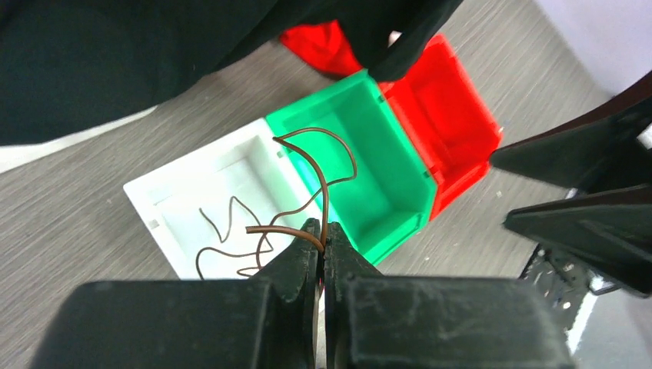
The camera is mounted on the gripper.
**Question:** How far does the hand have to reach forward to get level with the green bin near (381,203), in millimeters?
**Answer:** 157 mm from the fingertips.

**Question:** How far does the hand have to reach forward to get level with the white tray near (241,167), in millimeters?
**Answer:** 154 mm from the fingertips.

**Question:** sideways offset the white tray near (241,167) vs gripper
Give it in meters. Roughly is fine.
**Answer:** Just about 0.08 m left.

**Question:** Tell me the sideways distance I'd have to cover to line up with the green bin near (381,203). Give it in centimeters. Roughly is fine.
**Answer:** Should be 7 cm right.

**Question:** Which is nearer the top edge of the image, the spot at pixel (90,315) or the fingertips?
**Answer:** The fingertips are closer to the top edge than the spot at pixel (90,315).

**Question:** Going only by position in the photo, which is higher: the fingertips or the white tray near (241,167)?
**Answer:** The white tray near (241,167) is higher in the photo.

